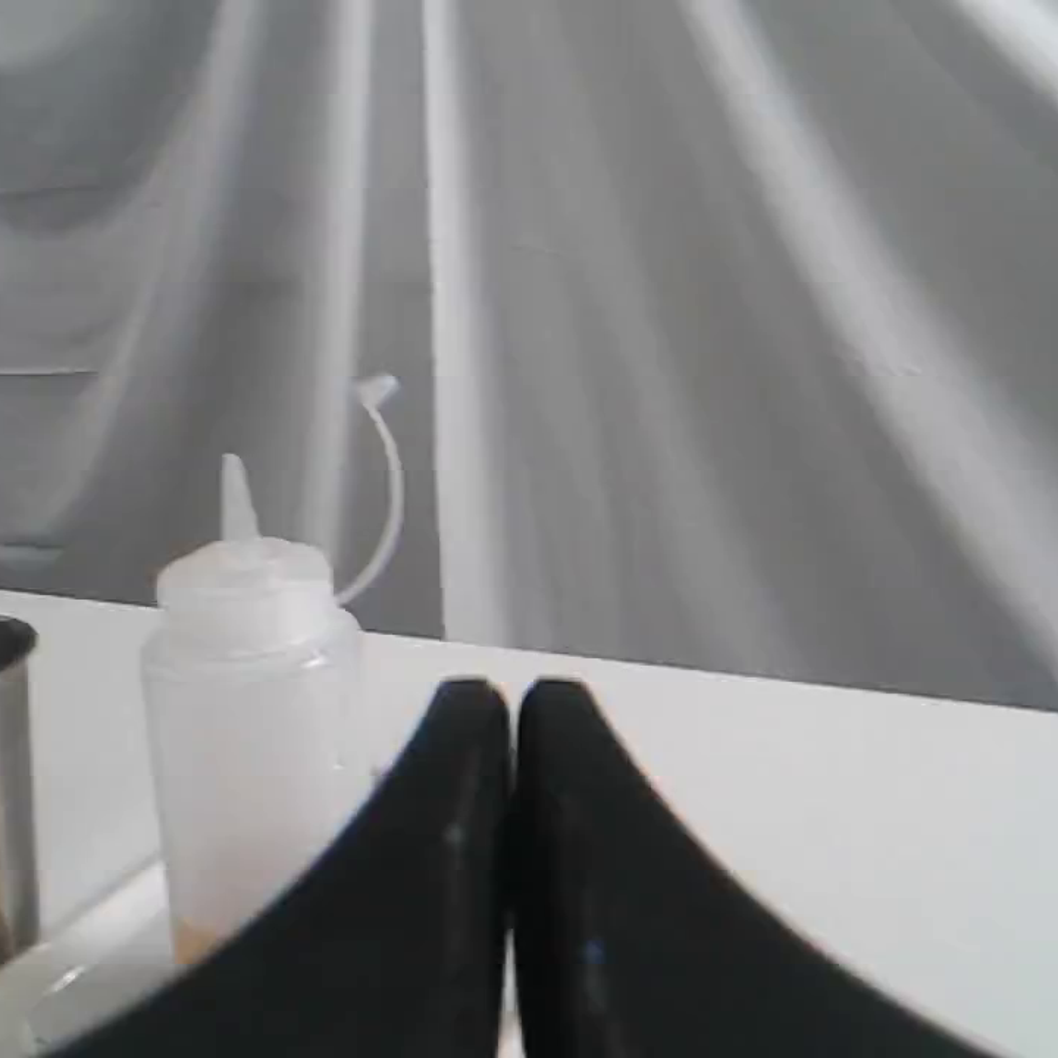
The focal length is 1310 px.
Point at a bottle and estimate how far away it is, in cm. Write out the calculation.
Position in the image: (253, 648)
Opposite edges: (143, 652), (360, 678)
Size in the image = √((360 − 143)² + (678 − 652)²) = 219 px
True size ≈ 7.2 cm
Depth = focal length × true size / size in the image = 1310 × 7.2 / 219 = 43.1 cm
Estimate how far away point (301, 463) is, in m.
1.077
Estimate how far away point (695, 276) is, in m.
0.953
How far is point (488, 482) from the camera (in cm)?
103.2
